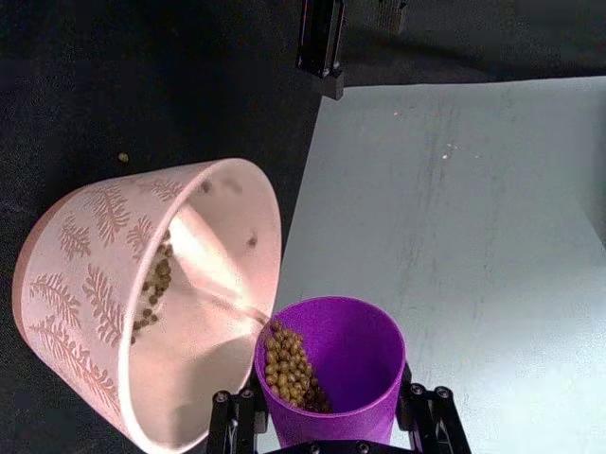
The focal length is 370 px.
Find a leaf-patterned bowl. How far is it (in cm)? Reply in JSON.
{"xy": [87, 255], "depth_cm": 13.1}
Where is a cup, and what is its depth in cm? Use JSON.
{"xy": [352, 340], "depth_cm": 16.1}
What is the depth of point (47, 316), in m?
0.138
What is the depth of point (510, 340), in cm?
64.7
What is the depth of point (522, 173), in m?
0.709
